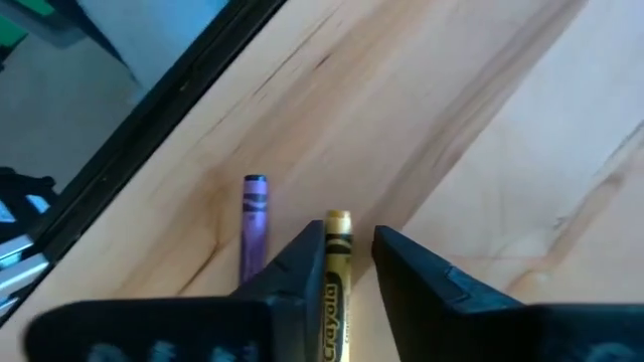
Give the straight-line distance between the yellow paper-wrapped crayon at (x=337, y=263) and the tool tip.
Answer: 12 mm.
How far do I need to slide sideways to line up with the purple crayon at (x=254, y=223)?
A: left: 37 mm
B: right: 37 mm
Answer: A
What advance is still needed to bring the fingertips level with the purple crayon at (x=254, y=223)?
Answer: 6 mm.
